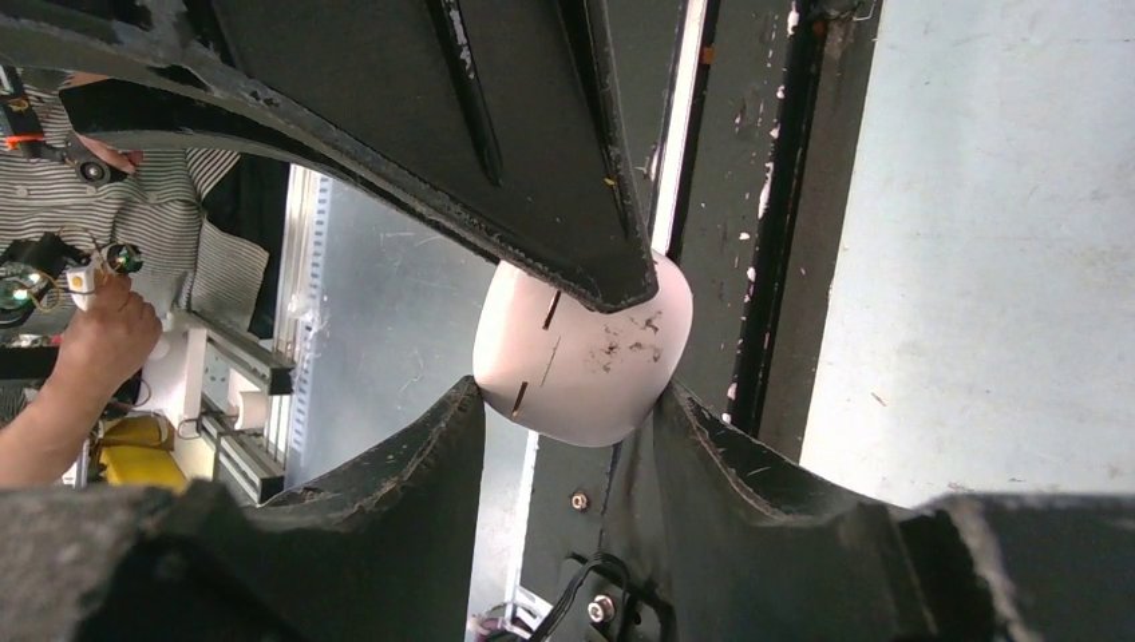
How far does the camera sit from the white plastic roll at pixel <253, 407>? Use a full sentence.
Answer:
Relative to the camera, the white plastic roll at pixel <253, 407> sits at a depth of 27.0 in.
